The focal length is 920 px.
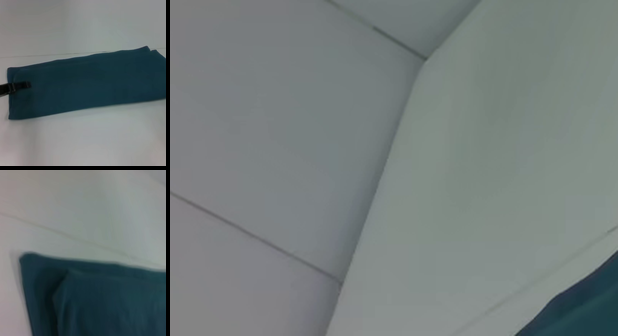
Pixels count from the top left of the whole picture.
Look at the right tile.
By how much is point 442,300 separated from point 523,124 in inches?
7.03

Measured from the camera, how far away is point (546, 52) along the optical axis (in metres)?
0.898

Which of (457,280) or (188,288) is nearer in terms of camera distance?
(457,280)

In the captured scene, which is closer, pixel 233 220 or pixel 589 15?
pixel 589 15

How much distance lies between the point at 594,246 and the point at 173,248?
2.104 ft

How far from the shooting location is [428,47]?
138.2 centimetres

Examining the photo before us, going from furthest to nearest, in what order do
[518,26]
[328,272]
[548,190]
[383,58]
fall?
[383,58] → [328,272] → [518,26] → [548,190]

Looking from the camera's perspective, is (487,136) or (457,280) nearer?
(457,280)

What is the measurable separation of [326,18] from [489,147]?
1.670ft

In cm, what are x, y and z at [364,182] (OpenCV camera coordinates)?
(-4.0, 2.0, 127.6)

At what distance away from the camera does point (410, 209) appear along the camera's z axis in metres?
1.053

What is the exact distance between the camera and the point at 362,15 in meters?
1.358

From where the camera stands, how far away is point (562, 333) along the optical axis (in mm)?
574

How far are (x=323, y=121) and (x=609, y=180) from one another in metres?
0.703

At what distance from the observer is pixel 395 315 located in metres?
0.910

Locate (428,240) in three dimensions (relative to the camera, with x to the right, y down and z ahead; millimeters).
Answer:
(35, 73, 935)

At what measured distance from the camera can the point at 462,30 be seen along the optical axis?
1.280 metres

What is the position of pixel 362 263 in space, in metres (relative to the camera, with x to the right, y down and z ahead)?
(-0.039, 0.115, 1.131)

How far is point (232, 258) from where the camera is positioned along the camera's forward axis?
113.9cm

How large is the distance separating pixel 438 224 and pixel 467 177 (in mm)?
55

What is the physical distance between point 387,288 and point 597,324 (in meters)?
0.453

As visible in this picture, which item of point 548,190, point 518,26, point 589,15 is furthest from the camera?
point 518,26

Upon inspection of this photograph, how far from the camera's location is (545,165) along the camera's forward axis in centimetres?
75.1
